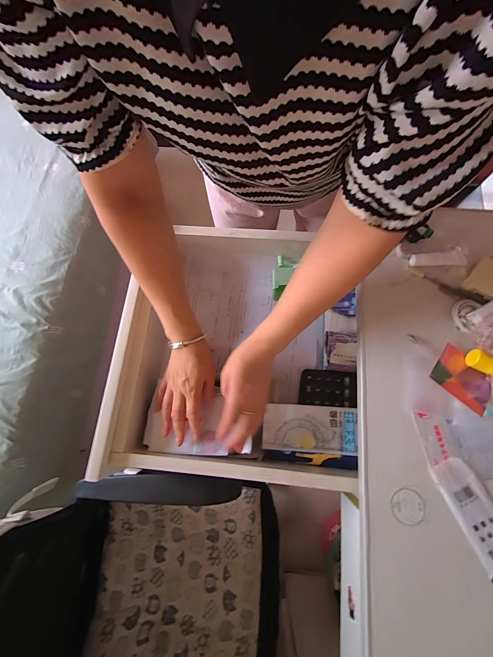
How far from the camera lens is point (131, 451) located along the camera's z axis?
1.358 ft

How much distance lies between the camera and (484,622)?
30.0 centimetres

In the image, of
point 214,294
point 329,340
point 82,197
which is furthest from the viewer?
point 82,197

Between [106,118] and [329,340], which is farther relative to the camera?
[329,340]

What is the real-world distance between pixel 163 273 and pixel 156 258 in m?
0.022

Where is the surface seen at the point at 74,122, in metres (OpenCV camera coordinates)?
(-0.140, -0.167, 0.217)

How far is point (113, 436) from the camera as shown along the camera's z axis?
41.3 cm

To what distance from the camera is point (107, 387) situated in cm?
41.3

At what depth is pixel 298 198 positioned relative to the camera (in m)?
0.434

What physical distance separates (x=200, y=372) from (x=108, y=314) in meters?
0.768

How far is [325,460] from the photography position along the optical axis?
436mm

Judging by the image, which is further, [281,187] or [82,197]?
[82,197]

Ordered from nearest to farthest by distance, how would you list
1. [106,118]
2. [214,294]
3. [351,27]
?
[351,27] → [106,118] → [214,294]

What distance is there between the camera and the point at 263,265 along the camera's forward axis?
571mm

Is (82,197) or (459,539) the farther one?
(82,197)

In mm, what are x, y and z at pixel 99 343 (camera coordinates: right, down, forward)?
(-540, 56, 984)

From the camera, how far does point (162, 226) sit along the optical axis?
0.358m

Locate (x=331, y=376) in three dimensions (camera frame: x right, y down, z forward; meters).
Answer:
(0.156, 0.089, 0.491)

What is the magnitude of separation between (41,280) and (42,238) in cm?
15.0

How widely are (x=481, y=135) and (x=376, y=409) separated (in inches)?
11.91

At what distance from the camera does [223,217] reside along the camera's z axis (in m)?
0.622

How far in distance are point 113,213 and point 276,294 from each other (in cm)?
30.9

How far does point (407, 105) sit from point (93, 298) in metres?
1.023
